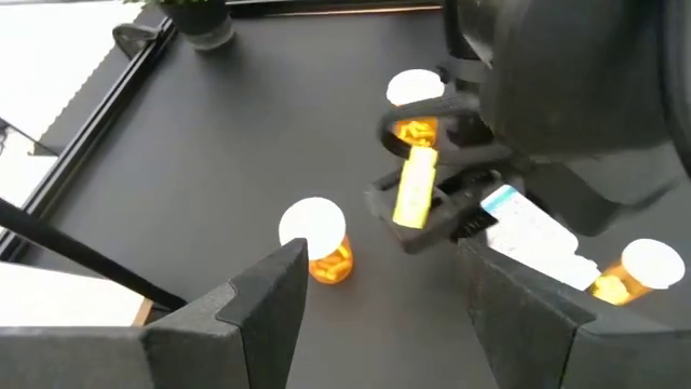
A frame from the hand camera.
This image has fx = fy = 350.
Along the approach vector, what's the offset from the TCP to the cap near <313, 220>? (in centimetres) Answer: 12.5 centimetres
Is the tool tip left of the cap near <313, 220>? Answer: nope
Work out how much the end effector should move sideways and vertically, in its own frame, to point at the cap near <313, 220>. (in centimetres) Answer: left 3.5 centimetres / down 4.2 centimetres
